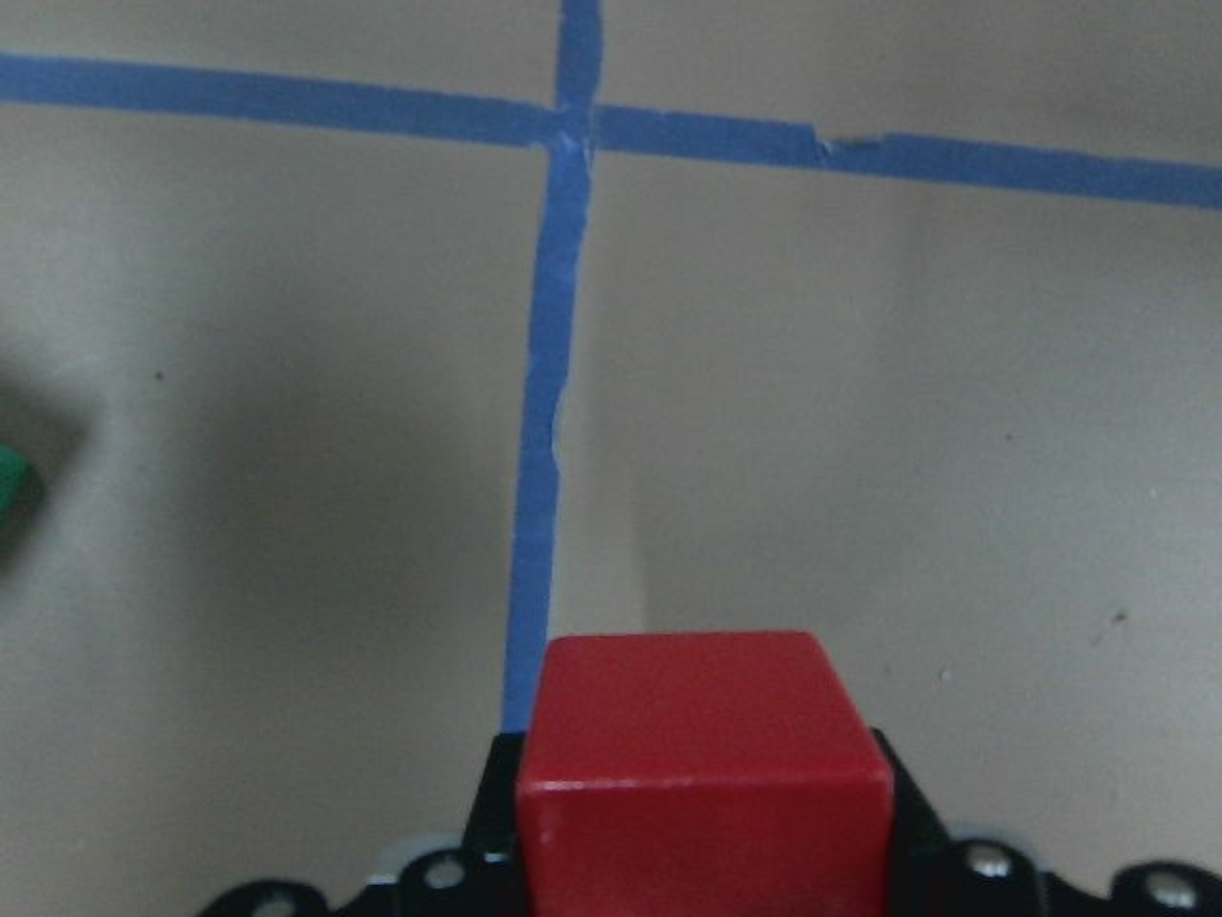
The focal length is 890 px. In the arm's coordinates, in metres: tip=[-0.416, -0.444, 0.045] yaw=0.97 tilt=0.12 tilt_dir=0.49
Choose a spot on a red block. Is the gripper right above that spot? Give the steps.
Red block: at (707, 774)
Where the gripper would land: (684, 779)
Offset right in the picture ~ -0.003 m
Offset up in the picture ~ 0.020 m
Picture right, in the arm's axes = (cos(yaw), sin(yaw)) = (cos(0.97), sin(0.97)) = (0.565, 0.825)
Picture up, in the arm's axes = (-sin(yaw), cos(yaw)) = (-0.825, 0.565)
Move = offset right * picture right + offset up * picture up = -0.003 * (0.565, 0.825) + 0.020 * (-0.825, 0.565) = (-0.018, 0.009) m
Target = tip + move = (-0.416, -0.444) + (-0.018, 0.009) = (-0.434, -0.435) m
Length of the move = sqrt((-0.018)**2 + 0.009**2) = 0.02012 m
Lined up (within 0.02 m)? 0.02012 >= 0.02, so no
